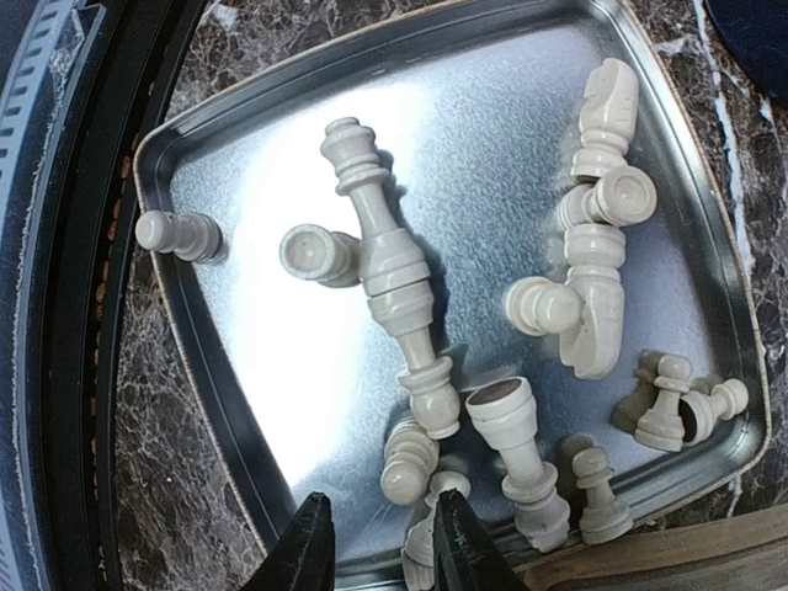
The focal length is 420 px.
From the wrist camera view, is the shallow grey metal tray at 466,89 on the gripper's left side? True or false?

false

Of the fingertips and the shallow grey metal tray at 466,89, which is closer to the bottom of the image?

the fingertips

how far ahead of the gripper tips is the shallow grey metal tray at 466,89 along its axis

2.7 in

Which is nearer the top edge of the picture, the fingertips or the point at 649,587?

the fingertips

